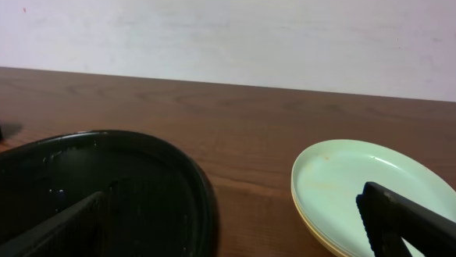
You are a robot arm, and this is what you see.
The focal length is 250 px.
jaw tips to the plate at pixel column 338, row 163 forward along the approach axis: 21.6 centimetres.
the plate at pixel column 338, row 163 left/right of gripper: Right.
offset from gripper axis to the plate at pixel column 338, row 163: 15.0 centimetres to the right, 13.2 centimetres down.
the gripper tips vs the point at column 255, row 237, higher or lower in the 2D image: Higher.
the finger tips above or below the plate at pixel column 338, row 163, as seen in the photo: Below.
